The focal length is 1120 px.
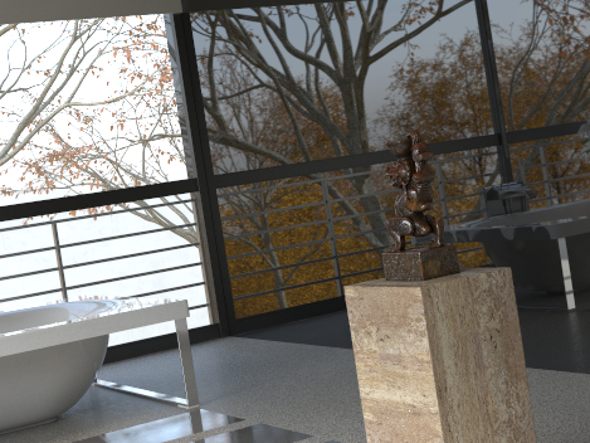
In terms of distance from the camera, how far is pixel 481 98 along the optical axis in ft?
16.5

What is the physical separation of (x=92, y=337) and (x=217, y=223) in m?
2.26

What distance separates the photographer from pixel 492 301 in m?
2.81

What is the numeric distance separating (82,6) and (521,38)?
10.6 feet

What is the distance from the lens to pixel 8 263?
27.2 ft

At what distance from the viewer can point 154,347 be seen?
7189 millimetres

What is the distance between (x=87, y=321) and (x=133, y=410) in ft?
2.04

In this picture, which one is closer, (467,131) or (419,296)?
(419,296)

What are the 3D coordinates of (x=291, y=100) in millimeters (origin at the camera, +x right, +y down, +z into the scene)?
(-23, -695, 6380)

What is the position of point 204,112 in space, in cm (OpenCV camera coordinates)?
(-60, -72, 730)

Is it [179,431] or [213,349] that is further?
[213,349]

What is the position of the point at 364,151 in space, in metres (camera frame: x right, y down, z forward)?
(0.36, -0.37, 5.86)

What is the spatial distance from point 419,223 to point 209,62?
14.6 ft

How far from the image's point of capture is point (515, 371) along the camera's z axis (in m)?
2.83

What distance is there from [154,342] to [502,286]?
15.2 ft

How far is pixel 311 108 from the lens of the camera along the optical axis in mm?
6218

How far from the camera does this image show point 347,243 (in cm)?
611

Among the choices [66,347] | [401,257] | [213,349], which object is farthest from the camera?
[213,349]

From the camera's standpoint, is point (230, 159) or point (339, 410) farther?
point (230, 159)

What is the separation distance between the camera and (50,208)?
6.86 metres

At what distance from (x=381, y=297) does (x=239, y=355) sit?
151 inches

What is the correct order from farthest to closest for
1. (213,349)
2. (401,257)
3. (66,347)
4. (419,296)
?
1. (213,349)
2. (66,347)
3. (401,257)
4. (419,296)

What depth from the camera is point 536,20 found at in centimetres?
469
